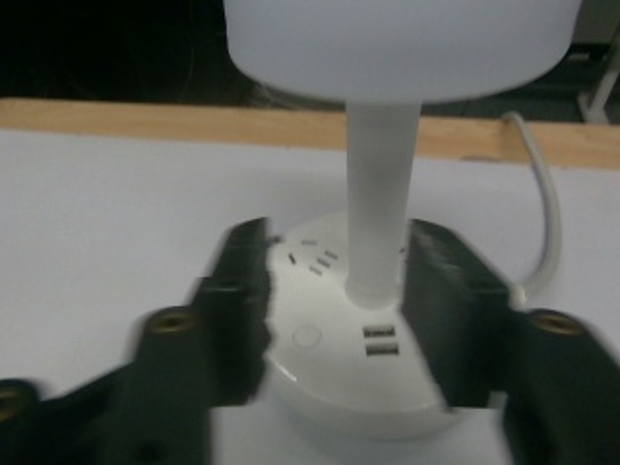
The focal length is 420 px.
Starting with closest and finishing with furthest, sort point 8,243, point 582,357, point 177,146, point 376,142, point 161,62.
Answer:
point 582,357 < point 376,142 < point 8,243 < point 177,146 < point 161,62

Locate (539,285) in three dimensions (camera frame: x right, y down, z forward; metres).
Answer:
(0.121, 0.028, 0.226)

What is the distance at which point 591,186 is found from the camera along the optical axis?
28.7cm

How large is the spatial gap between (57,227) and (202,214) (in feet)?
0.33

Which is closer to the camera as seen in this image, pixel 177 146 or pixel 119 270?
pixel 119 270

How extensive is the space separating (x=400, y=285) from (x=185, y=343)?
14.1 cm

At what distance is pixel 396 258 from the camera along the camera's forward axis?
17.6 cm

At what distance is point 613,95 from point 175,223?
6.446 feet

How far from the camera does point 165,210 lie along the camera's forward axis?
29.2 centimetres

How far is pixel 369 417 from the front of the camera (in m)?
0.16

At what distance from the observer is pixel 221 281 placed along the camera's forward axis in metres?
0.08

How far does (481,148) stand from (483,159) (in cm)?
1.9

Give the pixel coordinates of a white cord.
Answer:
(547, 221)

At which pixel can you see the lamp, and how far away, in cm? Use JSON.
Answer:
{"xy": [371, 291], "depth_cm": 18.4}

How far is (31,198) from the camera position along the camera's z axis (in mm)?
310

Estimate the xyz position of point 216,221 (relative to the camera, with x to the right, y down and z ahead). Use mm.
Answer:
(-63, -7, 280)

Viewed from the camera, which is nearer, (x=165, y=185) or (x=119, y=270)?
(x=119, y=270)

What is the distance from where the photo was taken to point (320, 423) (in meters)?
0.17

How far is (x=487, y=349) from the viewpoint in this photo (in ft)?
0.25
